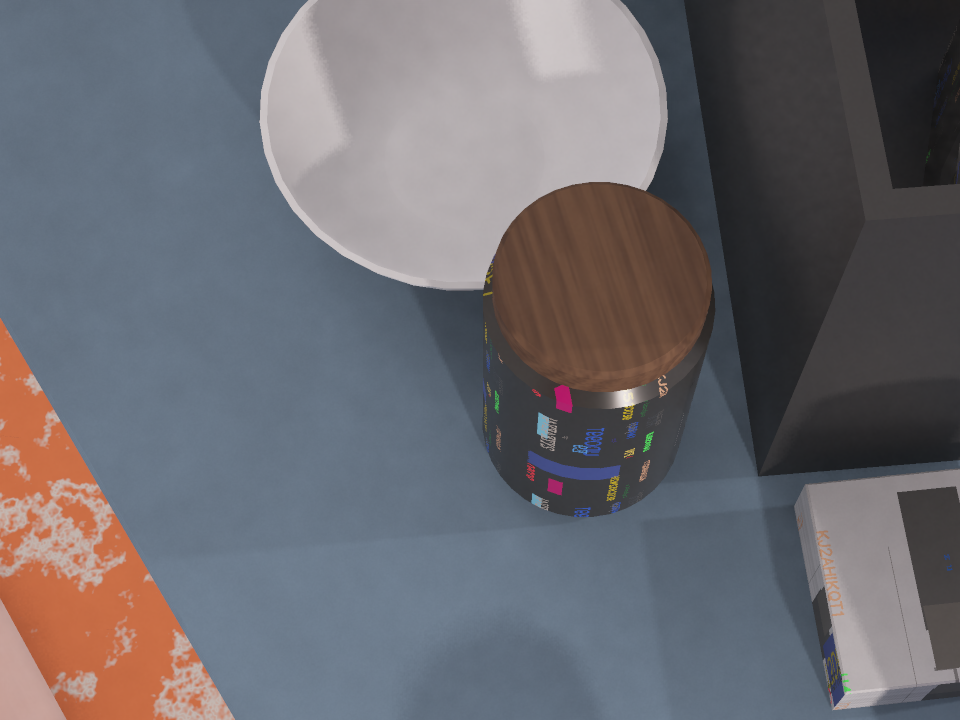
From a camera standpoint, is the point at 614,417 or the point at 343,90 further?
the point at 343,90

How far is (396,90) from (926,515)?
29.3cm

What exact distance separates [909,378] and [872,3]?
0.792ft

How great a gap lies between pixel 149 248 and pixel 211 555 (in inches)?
5.55

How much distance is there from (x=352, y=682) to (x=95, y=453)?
0.143 meters

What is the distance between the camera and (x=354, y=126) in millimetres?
776

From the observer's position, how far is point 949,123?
72.8 centimetres

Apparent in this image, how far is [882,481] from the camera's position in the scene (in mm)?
690

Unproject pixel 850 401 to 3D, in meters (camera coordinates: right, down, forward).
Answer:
(0.135, 0.015, 0.652)

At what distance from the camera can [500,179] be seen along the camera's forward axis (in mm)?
770

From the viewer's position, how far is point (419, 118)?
78.3 cm

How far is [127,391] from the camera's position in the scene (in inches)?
28.96

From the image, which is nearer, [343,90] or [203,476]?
[203,476]

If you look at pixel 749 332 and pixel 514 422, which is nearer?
pixel 514 422

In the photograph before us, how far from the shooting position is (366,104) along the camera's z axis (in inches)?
30.74

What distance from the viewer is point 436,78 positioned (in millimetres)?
790

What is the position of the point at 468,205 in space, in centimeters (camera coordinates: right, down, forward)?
(-0.5, -6.6, 76.5)
